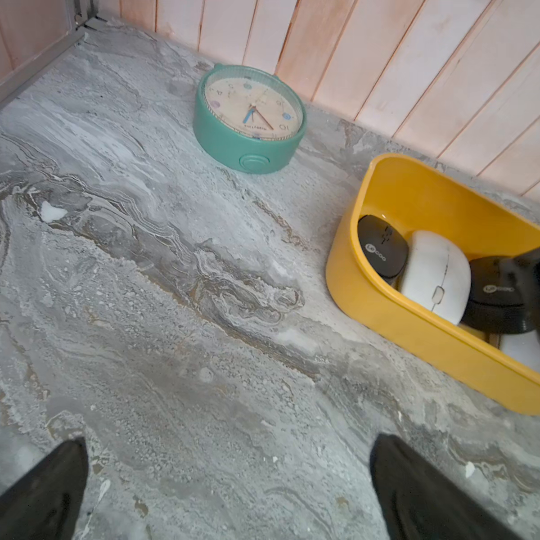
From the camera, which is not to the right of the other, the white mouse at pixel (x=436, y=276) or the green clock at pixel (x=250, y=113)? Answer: The green clock.
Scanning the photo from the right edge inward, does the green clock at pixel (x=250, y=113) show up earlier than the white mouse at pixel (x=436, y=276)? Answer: No.
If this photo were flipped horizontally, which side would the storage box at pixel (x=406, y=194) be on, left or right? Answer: Left.
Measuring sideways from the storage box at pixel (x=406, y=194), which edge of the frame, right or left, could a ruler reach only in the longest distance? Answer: Left.
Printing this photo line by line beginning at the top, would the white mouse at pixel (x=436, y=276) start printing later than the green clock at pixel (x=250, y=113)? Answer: Yes.
